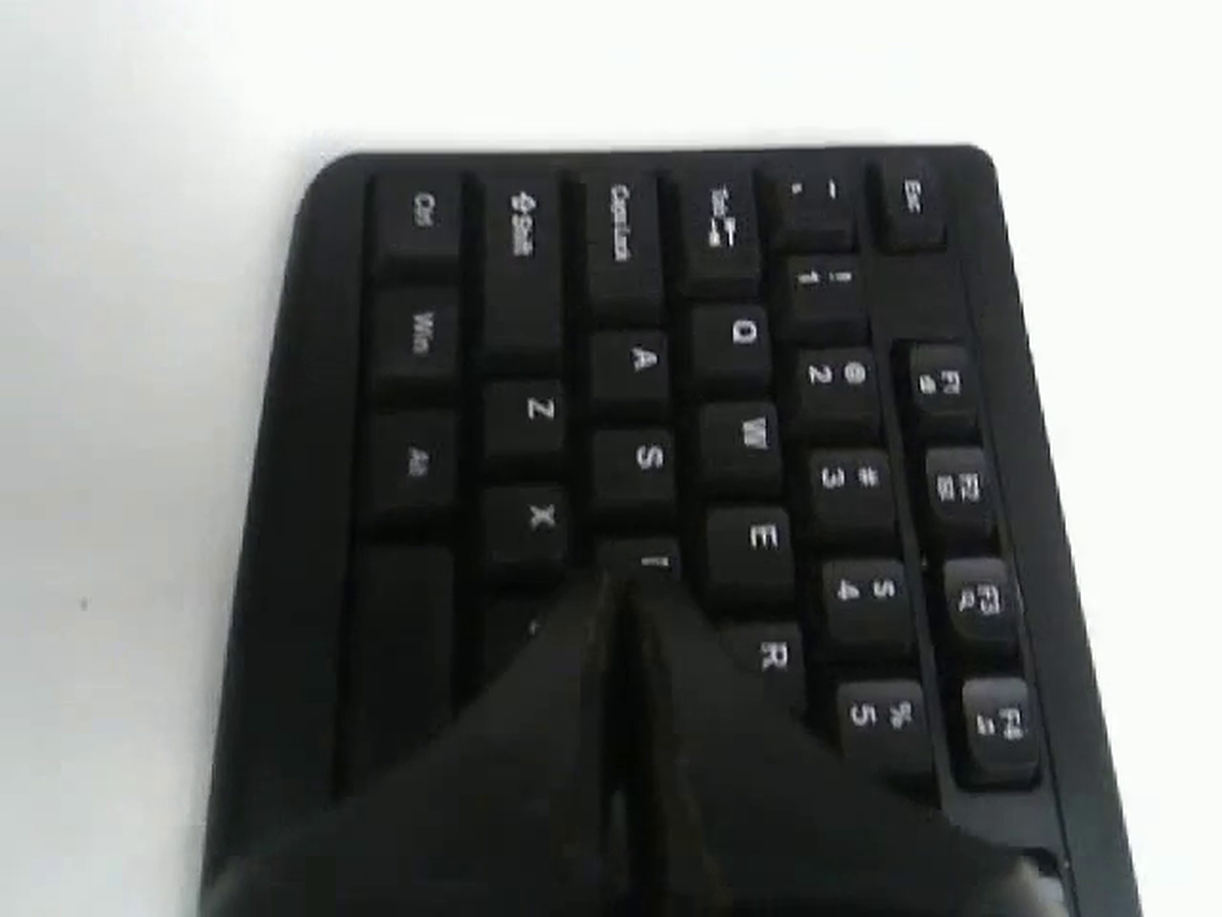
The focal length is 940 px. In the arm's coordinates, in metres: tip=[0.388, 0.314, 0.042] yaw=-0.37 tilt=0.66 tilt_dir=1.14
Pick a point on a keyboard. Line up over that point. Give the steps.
Keyboard: pixel (736, 373)
Where the gripper would land: (597, 693)
Gap right in the image: about 0.023 m
Gap up in the image: about 0.056 m
Image right, in the arm's axes = (cos(yaw), sin(yaw)) = (cos(-0.37), sin(-0.37)) = (0.932, -0.362)
Image up, in the arm's axes = (-sin(yaw), cos(yaw)) = (0.362, 0.932)
Move = gap right * image right + gap up * image up = 0.023 * (0.932, -0.362) + 0.056 * (0.362, 0.932) = (0.042, 0.044) m
New position = tip + move = (0.388, 0.314) + (0.042, 0.044) = (0.430, 0.358) m
Distance to move = sqrt(0.042^2 + 0.044^2) = 0.061 m
Already lined up (within 0.02 m)? 0.061 >= 0.02, so no
